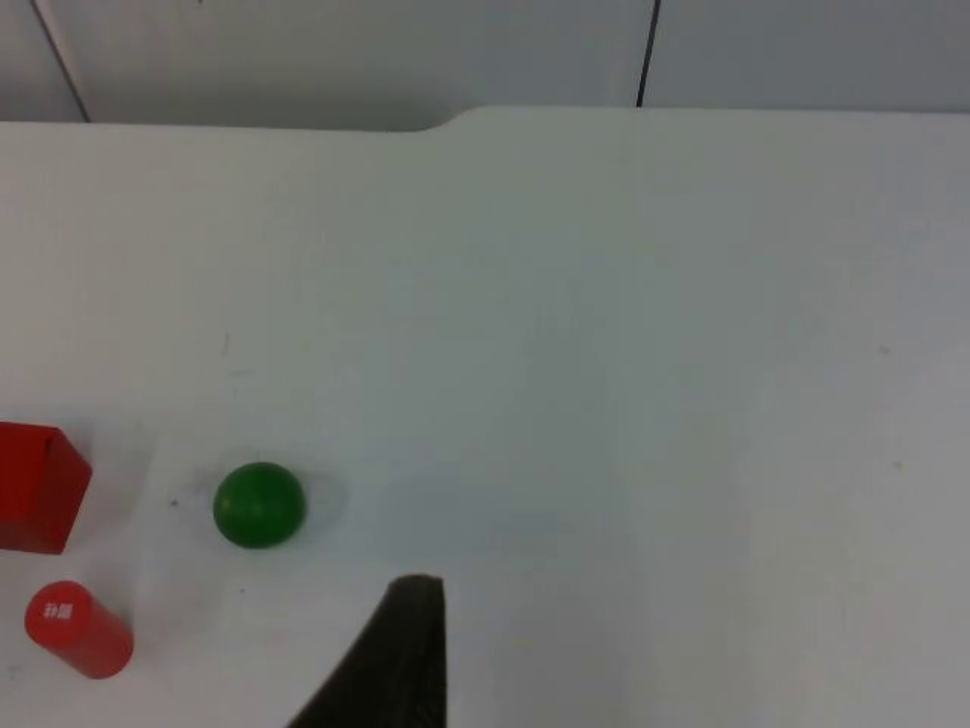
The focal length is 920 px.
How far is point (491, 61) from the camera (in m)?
0.642
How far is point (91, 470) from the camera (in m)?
0.505
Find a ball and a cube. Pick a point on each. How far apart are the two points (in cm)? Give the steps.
Ball: pixel (258, 507), depth: about 45.7 cm
Cube: pixel (32, 489), depth: about 44.5 cm
Offset across the image: about 10.5 cm
Depth offset = 45.7 - 44.5 = 1.2 cm
Straight-line distance = sqrt(offset across the image^2 + depth offset^2) = sqrt(10.5^2 + 1.2^2) = 10.6 cm
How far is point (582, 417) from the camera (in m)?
0.528
